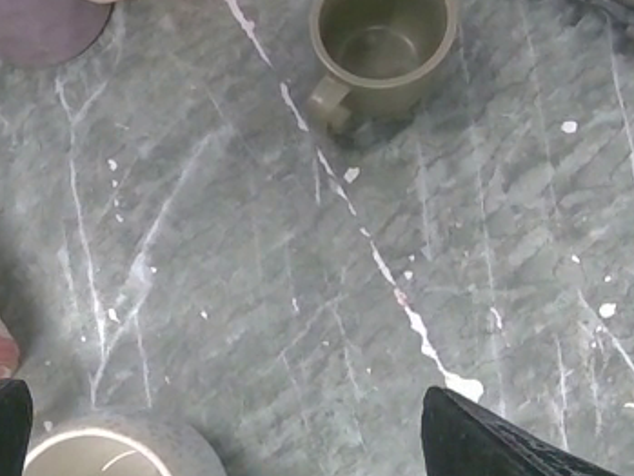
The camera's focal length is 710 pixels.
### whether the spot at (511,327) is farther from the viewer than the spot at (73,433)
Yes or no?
Yes.

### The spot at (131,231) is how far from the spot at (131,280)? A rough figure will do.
Taking depth into account, the spot at (131,280) and the spot at (131,231) are 0.03 m apart.

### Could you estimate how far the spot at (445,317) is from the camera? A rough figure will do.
Along the camera's viewing axis, the spot at (445,317) is 0.36 m out.

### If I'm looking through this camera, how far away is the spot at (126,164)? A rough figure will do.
The depth at the spot at (126,164) is 0.38 m.

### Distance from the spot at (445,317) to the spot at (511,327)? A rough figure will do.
Measured point to point, the spot at (511,327) and the spot at (445,317) are 0.03 m apart.

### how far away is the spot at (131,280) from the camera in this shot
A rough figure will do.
From the lens, the spot at (131,280) is about 0.37 m away.

